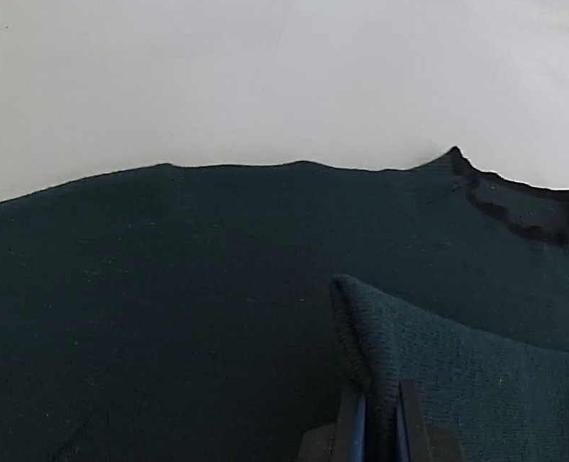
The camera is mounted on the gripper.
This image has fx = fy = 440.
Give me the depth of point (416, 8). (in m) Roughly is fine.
Roughly 0.43 m.
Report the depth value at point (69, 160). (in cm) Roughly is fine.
Roughly 21 cm.
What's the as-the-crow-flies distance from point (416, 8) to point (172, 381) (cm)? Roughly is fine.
Roughly 45 cm.
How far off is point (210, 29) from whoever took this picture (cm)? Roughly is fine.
Roughly 31 cm.
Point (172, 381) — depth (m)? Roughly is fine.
Roughly 0.14 m.
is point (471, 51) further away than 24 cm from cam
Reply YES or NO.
YES.
